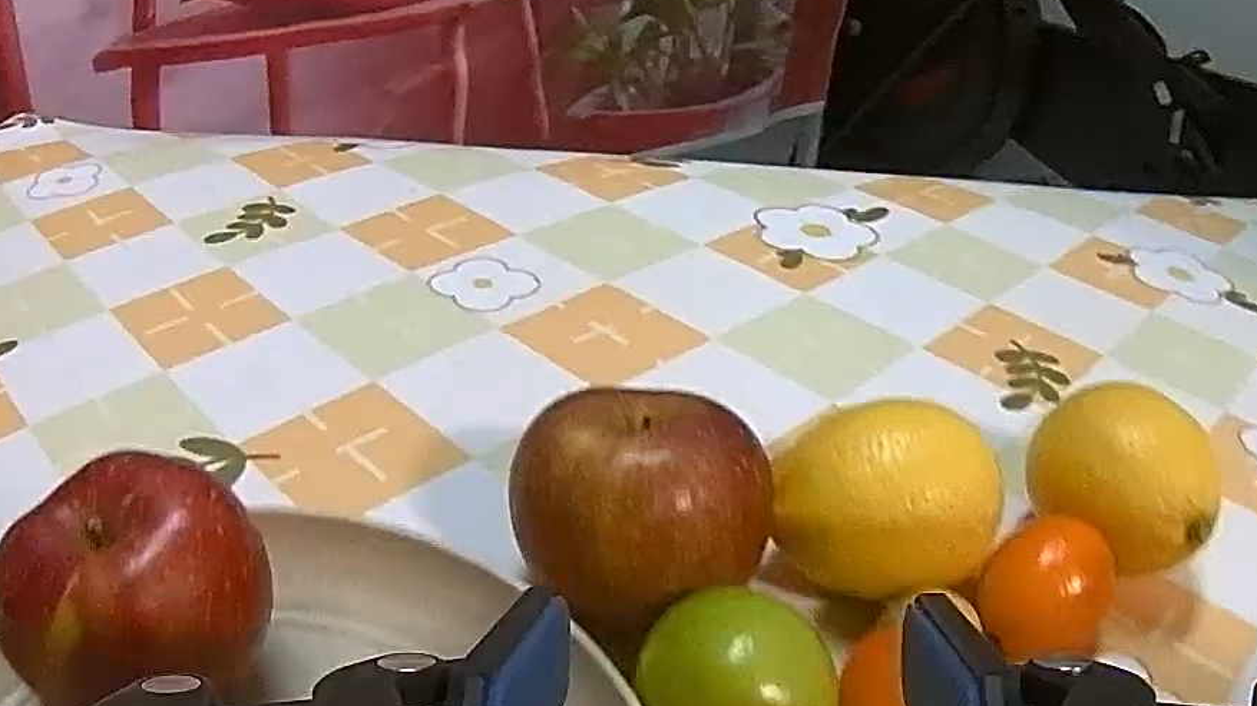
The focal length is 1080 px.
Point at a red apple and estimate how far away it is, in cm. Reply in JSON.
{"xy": [134, 573], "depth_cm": 19.7}
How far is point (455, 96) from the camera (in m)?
1.01
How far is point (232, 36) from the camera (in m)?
0.81
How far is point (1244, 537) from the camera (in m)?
0.33
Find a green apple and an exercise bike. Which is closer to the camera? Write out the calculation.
Green apple: pixel (731, 678), depth ≈ 22.1 cm
Exercise bike: pixel (946, 63), depth ≈ 143.8 cm
Compare the depths: 22.1 < 143.8
Closer to the camera: green apple
